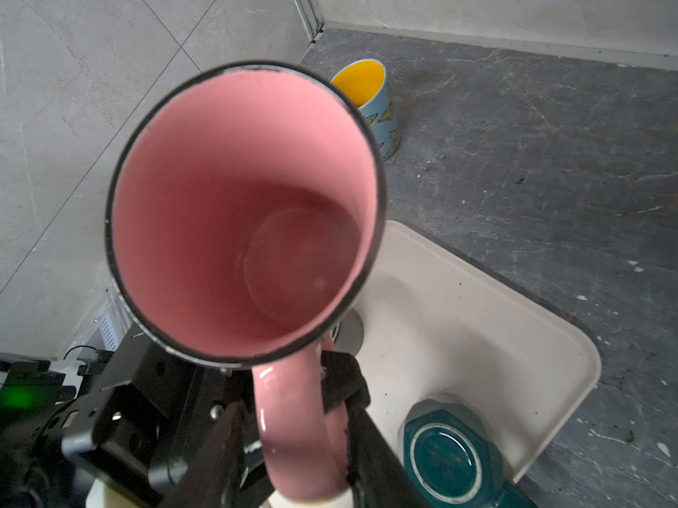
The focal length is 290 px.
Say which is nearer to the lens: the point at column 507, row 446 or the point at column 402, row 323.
The point at column 507, row 446
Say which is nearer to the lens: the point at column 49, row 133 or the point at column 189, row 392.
The point at column 189, row 392
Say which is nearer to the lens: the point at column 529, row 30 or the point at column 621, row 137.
The point at column 621, row 137
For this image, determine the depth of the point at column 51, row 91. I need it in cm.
Around 40.5 centimetres
